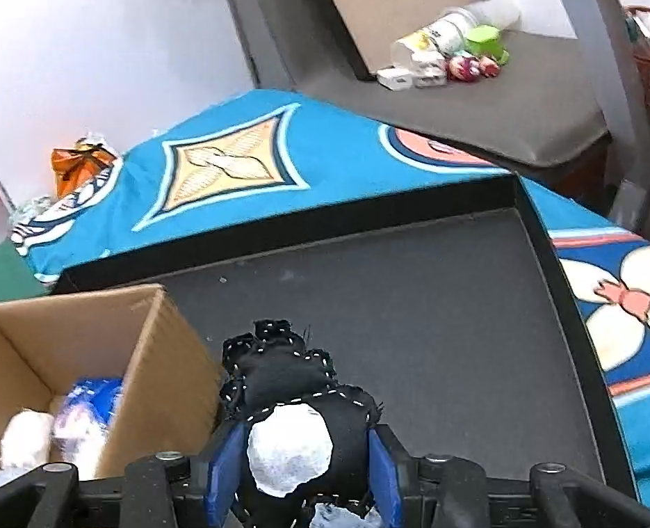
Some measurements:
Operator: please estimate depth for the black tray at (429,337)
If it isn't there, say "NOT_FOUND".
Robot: about 31.9cm
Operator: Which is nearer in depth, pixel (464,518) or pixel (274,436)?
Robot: pixel (464,518)
